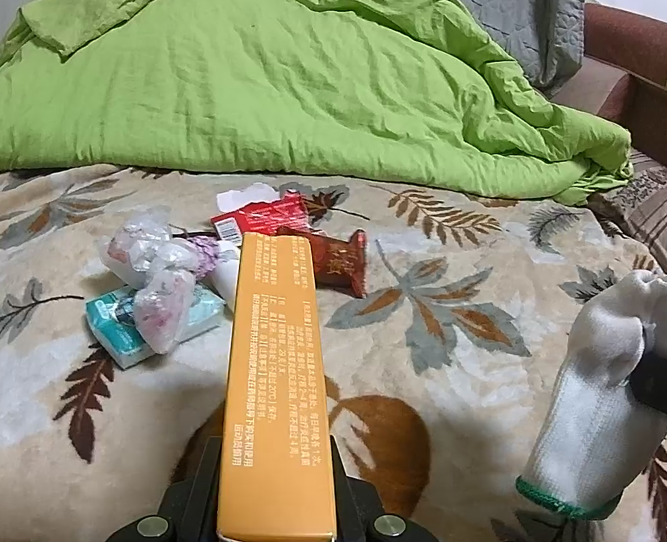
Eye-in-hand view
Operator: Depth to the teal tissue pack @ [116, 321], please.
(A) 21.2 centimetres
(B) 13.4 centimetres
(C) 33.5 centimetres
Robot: A
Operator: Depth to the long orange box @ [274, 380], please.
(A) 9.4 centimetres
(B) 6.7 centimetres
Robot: A
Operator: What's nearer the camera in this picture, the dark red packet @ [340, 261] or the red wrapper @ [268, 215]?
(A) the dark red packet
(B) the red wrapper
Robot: A
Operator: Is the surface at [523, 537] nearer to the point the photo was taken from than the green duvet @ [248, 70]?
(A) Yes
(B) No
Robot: A
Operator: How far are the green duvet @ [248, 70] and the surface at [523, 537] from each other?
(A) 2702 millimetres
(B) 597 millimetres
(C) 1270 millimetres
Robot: B
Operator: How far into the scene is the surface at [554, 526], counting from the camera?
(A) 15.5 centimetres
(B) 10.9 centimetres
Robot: A
